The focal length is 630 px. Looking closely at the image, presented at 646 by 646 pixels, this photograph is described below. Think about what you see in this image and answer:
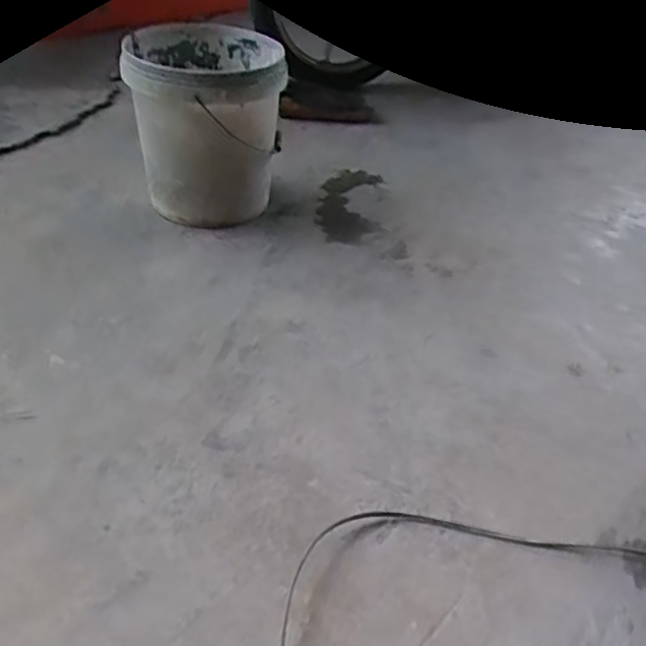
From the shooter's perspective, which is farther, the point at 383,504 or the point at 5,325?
the point at 5,325

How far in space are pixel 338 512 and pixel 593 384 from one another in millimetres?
489

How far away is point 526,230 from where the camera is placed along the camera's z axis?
134.2 cm

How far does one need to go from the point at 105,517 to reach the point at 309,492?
0.814 feet

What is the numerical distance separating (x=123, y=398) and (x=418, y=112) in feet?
4.655

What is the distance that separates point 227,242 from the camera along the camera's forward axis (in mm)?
1232

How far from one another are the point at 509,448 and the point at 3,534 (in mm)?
666

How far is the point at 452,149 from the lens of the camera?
1.701 metres

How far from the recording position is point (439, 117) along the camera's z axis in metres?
1.908

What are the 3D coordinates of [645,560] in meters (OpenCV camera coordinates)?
(0.395, 0.290, 0.770)

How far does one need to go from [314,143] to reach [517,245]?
0.584 meters

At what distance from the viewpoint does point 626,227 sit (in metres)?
1.402

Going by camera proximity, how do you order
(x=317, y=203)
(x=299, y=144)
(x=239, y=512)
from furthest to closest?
(x=299, y=144)
(x=317, y=203)
(x=239, y=512)

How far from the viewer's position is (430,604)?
70.6 cm

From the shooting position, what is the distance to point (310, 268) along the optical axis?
117.0cm

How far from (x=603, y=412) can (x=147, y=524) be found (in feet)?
2.244

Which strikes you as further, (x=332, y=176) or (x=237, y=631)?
(x=332, y=176)

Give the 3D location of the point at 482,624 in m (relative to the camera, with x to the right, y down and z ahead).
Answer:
(0.177, 0.333, 0.696)

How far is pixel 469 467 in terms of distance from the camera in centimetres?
85.7

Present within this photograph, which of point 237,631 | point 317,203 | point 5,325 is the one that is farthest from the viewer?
point 317,203

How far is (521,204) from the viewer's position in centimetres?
142.8

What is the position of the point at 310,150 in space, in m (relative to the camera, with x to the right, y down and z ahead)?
(-0.031, -0.421, 1.535)
